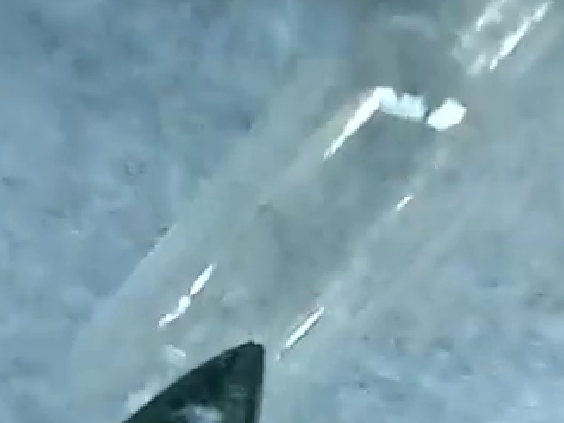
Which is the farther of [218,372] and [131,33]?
[131,33]

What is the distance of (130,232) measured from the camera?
17.6cm

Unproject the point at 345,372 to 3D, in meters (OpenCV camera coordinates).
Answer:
(0.015, 0.038, 0.181)

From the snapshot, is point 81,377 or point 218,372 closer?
point 218,372

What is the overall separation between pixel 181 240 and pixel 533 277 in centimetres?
7.9

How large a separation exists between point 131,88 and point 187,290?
1.83 inches

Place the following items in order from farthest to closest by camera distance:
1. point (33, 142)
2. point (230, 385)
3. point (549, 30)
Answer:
point (33, 142) → point (549, 30) → point (230, 385)

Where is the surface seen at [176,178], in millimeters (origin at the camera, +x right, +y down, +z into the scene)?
(-23, -7, 171)

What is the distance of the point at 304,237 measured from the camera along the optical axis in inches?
6.76

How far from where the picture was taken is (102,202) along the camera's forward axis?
0.575ft

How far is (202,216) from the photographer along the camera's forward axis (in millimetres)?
173

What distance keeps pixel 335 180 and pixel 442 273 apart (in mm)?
32

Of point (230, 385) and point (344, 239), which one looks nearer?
point (230, 385)

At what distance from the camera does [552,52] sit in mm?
154

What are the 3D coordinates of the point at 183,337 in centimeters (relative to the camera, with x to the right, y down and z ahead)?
(-2.3, 2.9, 18.2)

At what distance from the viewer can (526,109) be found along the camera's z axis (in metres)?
0.158

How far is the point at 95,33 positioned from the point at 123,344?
0.071 m

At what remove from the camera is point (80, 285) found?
182 millimetres

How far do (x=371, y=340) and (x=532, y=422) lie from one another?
0.043 m

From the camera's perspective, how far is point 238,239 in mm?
173

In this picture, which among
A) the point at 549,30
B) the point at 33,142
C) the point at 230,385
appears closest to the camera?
the point at 230,385

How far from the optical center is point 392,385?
0.181 metres

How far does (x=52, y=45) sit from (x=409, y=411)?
0.373 ft
